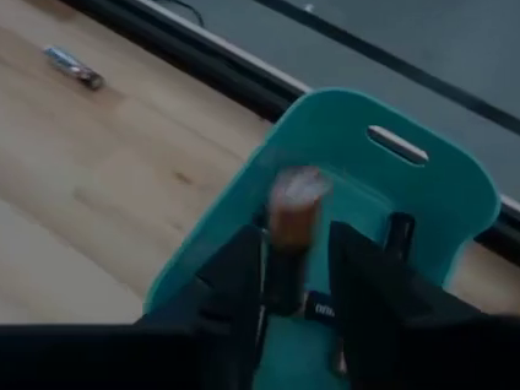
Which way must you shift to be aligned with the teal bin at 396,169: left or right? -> The teal bin at 396,169 is positioned to the gripper's right.
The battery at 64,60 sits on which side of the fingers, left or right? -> Relative to the gripper, the battery at 64,60 is on the left.
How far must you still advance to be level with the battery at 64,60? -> Looking down the gripper's axis, the fingertips are behind the battery at 64,60 by 0.168 meters.
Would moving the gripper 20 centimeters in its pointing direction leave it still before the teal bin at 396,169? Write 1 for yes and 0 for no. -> 0
